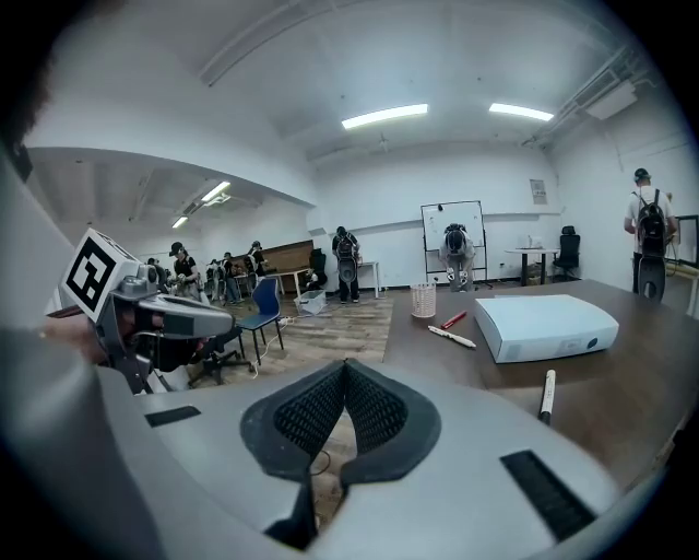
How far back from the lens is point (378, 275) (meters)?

Somewhere near 3.64 m.

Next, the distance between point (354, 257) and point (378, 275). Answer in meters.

Close to 0.93 m.

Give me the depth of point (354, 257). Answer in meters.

Roughly 2.96 m.

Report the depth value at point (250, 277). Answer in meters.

The camera is 4.06 m from point (250, 277).

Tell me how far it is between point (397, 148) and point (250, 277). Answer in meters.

Somewhere around 4.78 m.

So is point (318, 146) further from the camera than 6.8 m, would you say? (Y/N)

N

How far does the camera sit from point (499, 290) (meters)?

Depth: 0.60 m.

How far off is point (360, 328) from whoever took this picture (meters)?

About 2.09 m.

